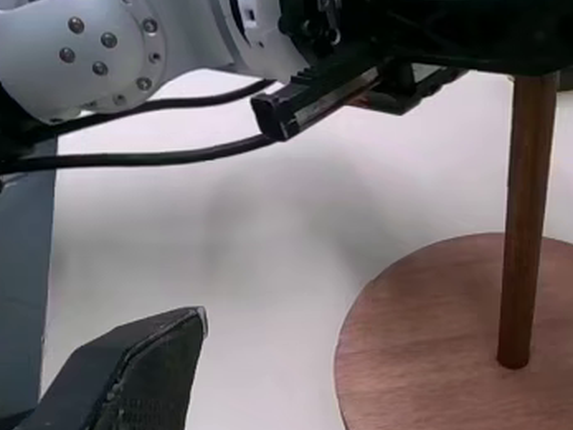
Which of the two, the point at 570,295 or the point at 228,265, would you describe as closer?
the point at 570,295

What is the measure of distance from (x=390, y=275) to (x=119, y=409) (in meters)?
0.222

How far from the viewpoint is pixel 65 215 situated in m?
0.358

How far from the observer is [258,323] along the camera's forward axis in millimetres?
285

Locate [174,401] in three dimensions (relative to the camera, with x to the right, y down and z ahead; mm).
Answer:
(-15, 25, 87)

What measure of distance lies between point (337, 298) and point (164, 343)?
20.9cm

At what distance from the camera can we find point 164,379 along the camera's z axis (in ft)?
0.276

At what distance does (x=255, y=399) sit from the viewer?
0.842 ft

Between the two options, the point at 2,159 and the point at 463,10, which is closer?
the point at 463,10

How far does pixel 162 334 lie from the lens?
0.086 m

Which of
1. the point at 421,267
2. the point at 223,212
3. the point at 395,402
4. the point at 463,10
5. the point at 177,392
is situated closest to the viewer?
the point at 177,392

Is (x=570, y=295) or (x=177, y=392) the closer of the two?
(x=177, y=392)

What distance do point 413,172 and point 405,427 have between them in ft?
0.517

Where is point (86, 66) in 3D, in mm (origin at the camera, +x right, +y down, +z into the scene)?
(-73, -54, 254)

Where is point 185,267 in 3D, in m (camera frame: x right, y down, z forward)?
(-0.047, 0.025, 0.318)

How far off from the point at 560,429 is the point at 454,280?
0.259 feet

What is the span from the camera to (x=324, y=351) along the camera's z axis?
0.269m

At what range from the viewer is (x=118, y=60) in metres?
0.251

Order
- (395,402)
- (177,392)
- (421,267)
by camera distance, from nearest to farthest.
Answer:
1. (177,392)
2. (395,402)
3. (421,267)

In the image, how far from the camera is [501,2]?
0.152 m

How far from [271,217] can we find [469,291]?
0.368 feet

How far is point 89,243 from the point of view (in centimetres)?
33.9

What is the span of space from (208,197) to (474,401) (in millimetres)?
182
